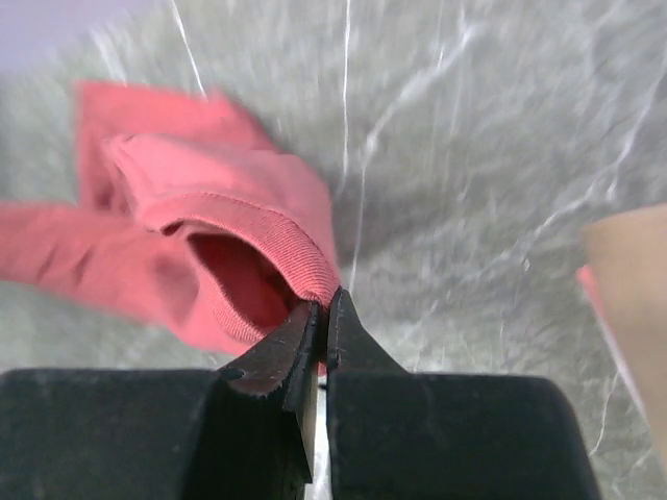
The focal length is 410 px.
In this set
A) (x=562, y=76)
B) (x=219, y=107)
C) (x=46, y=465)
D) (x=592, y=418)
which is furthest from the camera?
(x=219, y=107)

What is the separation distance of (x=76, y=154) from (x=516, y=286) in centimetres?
54.7

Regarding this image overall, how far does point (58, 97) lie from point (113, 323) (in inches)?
12.54

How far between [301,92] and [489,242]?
0.249 metres

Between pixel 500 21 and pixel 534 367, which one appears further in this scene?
pixel 500 21

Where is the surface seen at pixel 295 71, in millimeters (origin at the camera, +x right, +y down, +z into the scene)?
(-50, -191, 442)

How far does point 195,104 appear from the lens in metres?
0.465

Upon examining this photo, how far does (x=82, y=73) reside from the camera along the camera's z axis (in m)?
0.537

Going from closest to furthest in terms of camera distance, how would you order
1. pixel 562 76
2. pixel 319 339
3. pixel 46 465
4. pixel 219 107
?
1. pixel 46 465
2. pixel 319 339
3. pixel 562 76
4. pixel 219 107

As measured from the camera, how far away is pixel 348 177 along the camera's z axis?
1.357 ft

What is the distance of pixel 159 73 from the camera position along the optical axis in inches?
19.59

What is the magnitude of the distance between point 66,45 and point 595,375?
730 millimetres

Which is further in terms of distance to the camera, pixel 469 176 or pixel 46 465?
pixel 469 176

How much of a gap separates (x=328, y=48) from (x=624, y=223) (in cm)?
32.8

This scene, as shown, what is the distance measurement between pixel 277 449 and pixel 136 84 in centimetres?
56.3

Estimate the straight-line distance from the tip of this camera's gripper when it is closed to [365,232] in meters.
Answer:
0.258

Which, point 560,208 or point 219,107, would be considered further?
point 219,107

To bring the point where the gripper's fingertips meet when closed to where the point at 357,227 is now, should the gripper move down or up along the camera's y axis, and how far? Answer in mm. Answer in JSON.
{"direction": "up", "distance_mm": 38}

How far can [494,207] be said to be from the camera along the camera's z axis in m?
0.370

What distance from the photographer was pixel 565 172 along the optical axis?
355 millimetres

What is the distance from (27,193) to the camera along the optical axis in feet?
1.790

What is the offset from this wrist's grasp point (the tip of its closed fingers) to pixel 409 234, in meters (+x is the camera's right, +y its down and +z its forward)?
(0.069, -0.031, 0.241)

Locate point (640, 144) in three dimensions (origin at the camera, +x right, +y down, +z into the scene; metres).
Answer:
(0.251, -0.087, 0.340)

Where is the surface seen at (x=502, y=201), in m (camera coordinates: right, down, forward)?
(0.145, -0.042, 0.368)

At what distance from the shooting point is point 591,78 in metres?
0.356

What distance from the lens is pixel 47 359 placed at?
0.508 metres

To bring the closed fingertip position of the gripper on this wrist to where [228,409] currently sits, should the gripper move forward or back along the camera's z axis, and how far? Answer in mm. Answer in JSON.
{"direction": "back", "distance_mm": 110}
